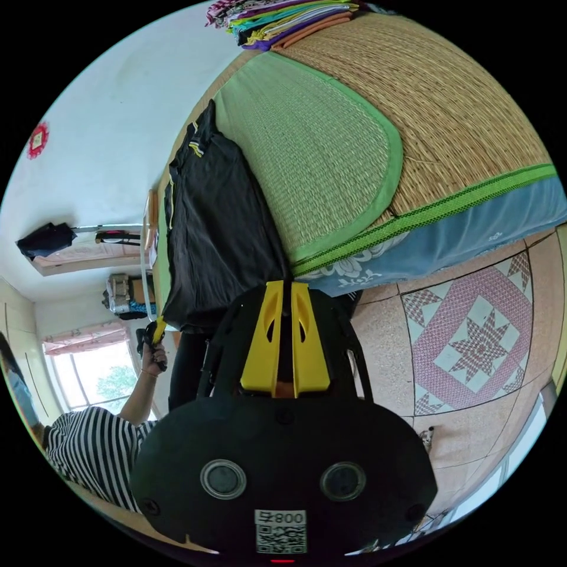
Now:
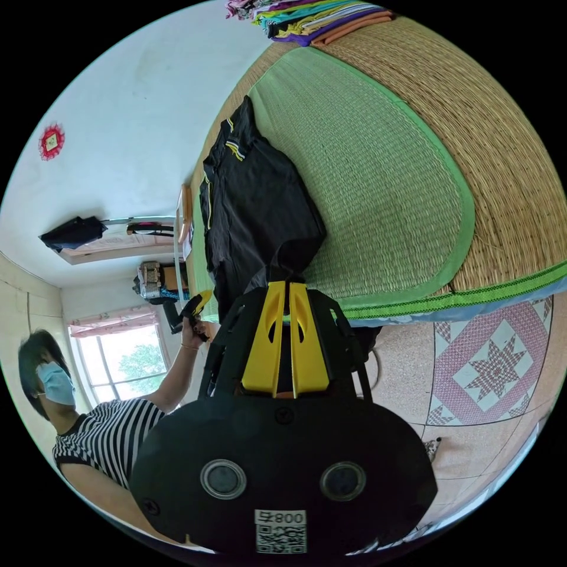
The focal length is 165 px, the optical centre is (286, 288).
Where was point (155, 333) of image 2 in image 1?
[128, 353]
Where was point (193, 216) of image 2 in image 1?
[158, 221]
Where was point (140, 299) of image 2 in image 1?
[110, 314]
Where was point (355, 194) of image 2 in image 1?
[289, 158]
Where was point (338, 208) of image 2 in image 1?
[274, 173]
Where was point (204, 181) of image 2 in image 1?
[169, 183]
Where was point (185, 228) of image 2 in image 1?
[150, 233]
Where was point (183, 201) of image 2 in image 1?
[150, 206]
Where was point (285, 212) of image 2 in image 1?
[231, 191]
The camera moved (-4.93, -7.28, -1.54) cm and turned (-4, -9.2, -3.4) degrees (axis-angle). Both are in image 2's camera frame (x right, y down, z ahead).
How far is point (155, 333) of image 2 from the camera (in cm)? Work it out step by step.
Same point in image 1: (128, 353)
Lens distortion: too large to triangulate
Depth by eye ≈ 299.0 cm
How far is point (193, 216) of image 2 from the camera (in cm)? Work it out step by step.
Same point in image 1: (158, 221)
Lens distortion: too large to triangulate
Depth by eye ≈ 105.6 cm
